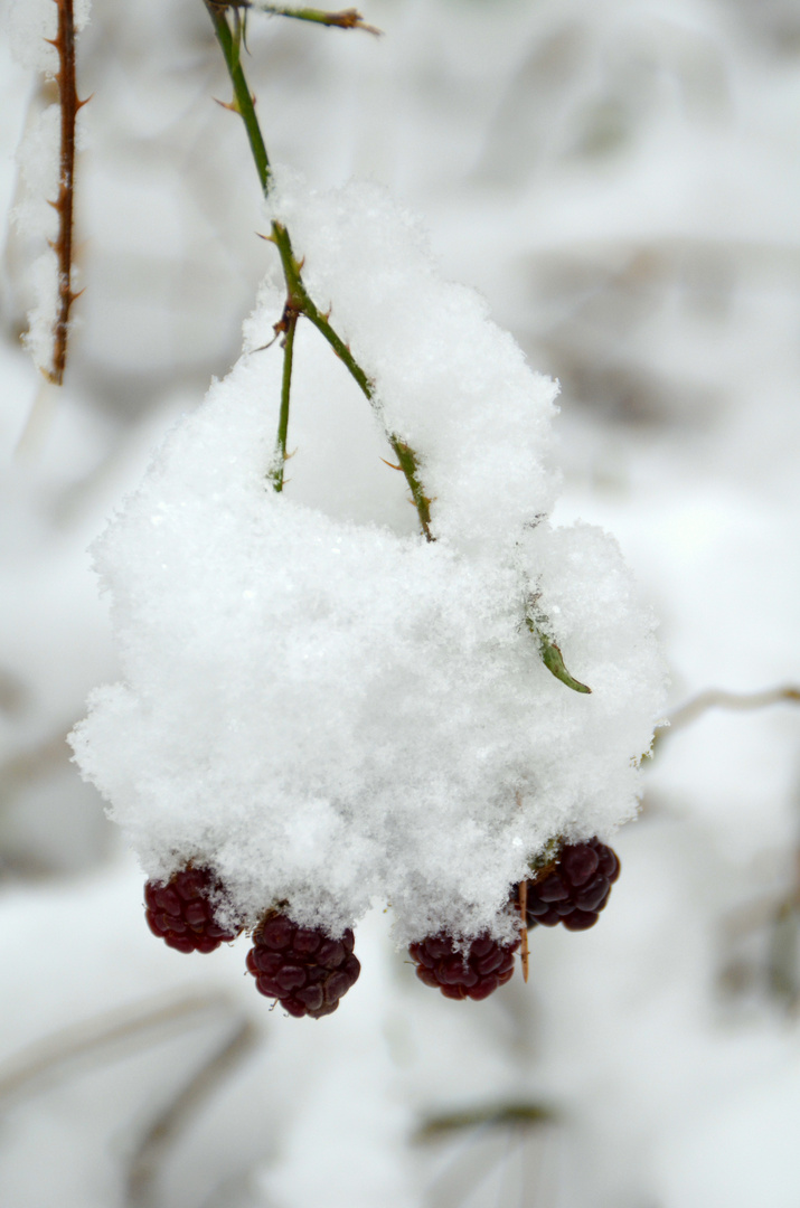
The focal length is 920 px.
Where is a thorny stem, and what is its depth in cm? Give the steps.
Pixel: (285, 396)
Opposite edges: (278, 491), (290, 307)
Apparent span = √((290 − 278)² + (491 − 307)²) = 184 px
Real span ≈ 2.1 cm
Depth = focal length × real span / apparent span = 920 × 2.1 / 184 = 10.5 cm
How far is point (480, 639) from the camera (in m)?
0.121
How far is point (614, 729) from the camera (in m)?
0.130
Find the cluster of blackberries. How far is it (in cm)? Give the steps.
Pixel: (333, 962)
Opposite edges: (163, 940), (602, 907)
Apparent span = √((602 − 163)² + (940 − 907)²) = 440 px
Real span ≈ 5.9 cm
Depth = focal length × real span / apparent span = 920 × 5.9 / 440 = 12.3 cm
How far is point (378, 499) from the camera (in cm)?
13.2
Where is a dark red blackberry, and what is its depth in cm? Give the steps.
Pixel: (302, 965)
Opposite edges: (253, 940), (347, 990)
Apparent span = √((347 − 253)² + (990 − 940)²) = 106 px
Real span ≈ 1.4 cm
Depth = focal length × real span / apparent span = 920 × 1.4 / 106 = 12.2 cm
